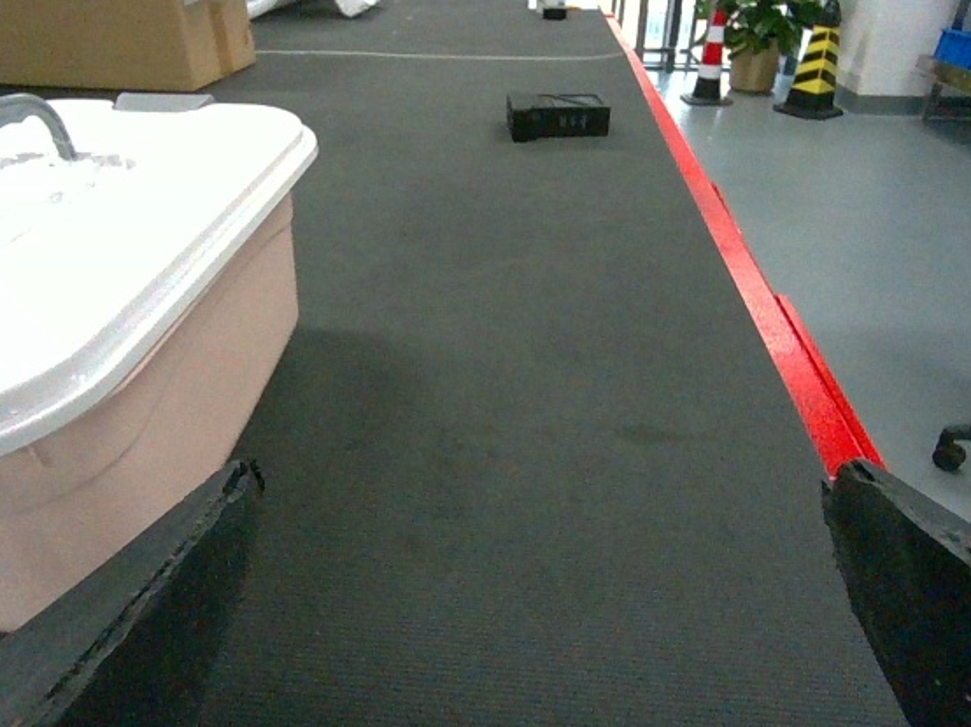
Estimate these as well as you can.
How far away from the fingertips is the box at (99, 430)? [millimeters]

approximately 215 millimeters

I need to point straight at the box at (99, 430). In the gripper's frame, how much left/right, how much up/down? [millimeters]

150 millimeters to the left, then 92 millimeters down

